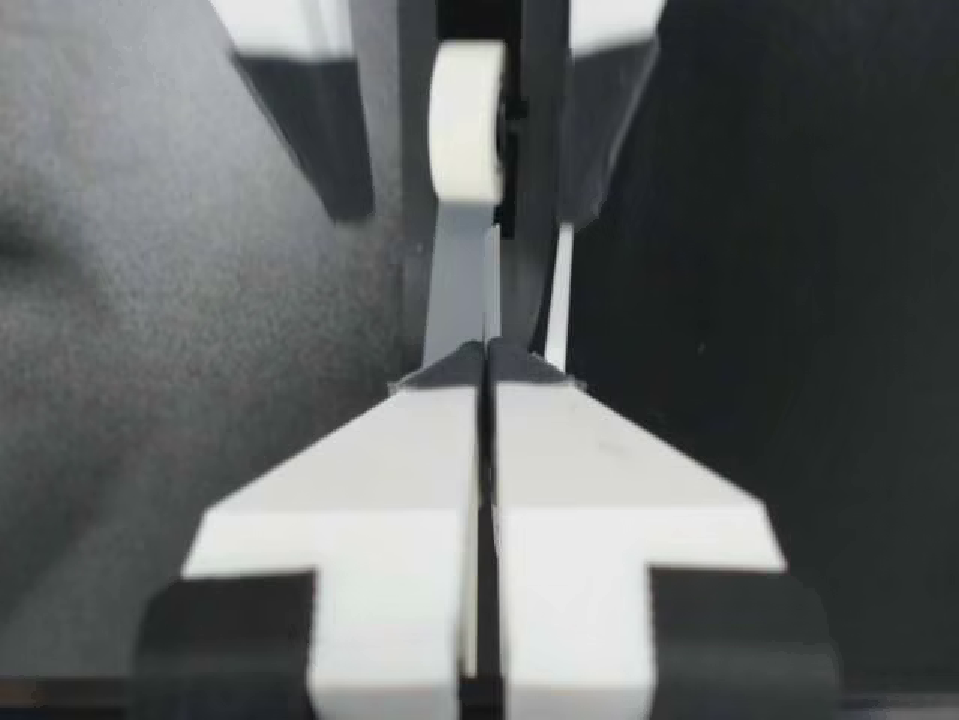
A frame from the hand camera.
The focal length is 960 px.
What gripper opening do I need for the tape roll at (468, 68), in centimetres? 2.1 cm
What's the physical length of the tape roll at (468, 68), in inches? 1.9 in
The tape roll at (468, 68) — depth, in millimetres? 289 mm
